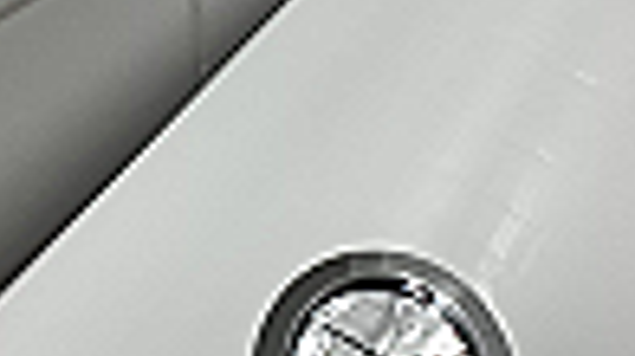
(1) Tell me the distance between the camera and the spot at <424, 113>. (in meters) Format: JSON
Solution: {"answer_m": 0.193}
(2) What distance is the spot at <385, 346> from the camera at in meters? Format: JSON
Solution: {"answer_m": 0.144}
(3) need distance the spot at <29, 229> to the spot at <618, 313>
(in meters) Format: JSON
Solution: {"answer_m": 0.171}
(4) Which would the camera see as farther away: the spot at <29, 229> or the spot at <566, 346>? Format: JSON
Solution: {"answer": "spot at <29, 229>"}
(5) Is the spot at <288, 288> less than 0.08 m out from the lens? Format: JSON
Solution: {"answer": false}
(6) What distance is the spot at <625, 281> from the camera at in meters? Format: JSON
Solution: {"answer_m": 0.159}
